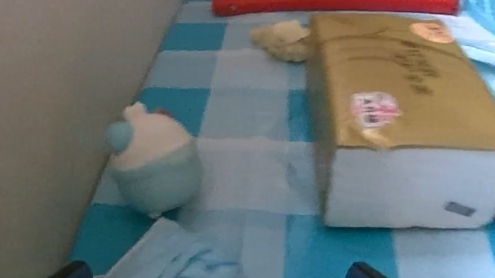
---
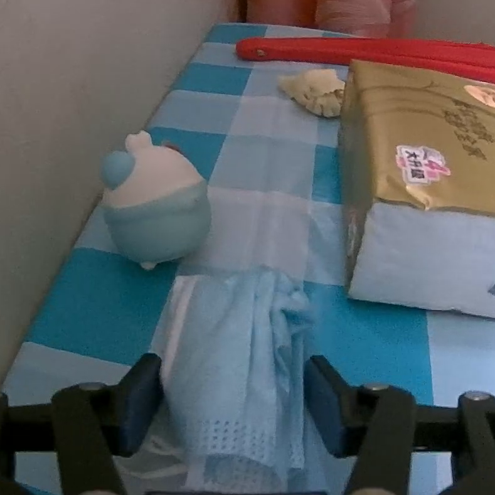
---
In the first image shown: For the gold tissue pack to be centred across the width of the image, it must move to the left.
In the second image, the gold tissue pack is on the right.
